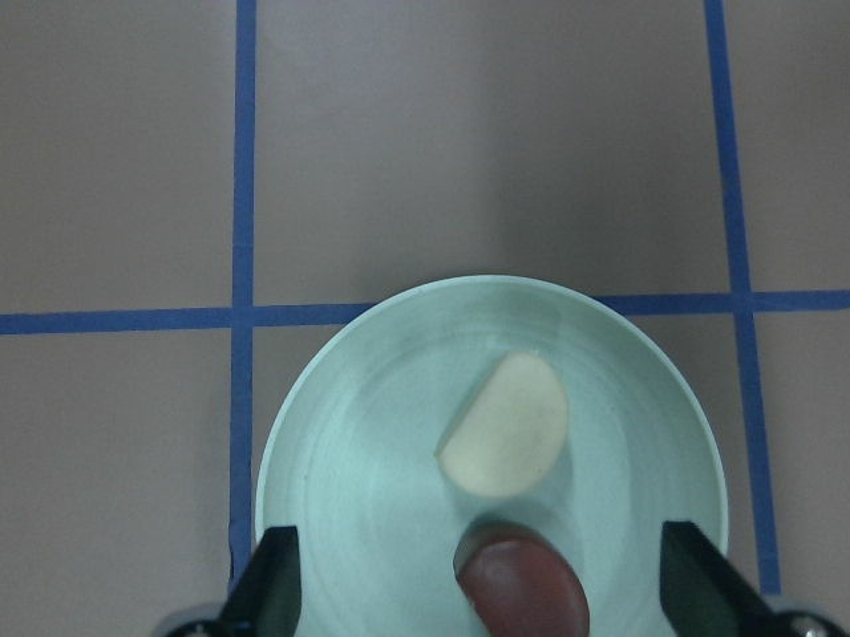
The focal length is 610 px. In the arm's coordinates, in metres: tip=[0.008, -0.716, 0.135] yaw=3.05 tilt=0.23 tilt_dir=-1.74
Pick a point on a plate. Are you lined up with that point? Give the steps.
Plate: pixel (349, 471)
Where the gripper would land: (454, 488)
Gap right in the picture: about -0.047 m
Gap up in the picture: about 0.004 m
Picture right, in the arm's axes = (cos(yaw), sin(yaw)) = (cos(3.05), sin(3.05)) = (-0.996, 0.091)
Picture up, in the arm's axes = (-sin(yaw), cos(yaw)) = (-0.091, -0.996)
Move = gap right * picture right + gap up * picture up = -0.047 * (-0.996, 0.091) + 0.004 * (-0.091, -0.996) = (0.046, -0.008) m
New position = tip + move = (0.008, -0.716) + (0.046, -0.008) = (0.054, -0.724) m
Length of the move = sqrt(0.046^2 + (-0.008)^2) = 0.047 m
Lined up (within 0.02 m)? 0.047 >= 0.02, so no
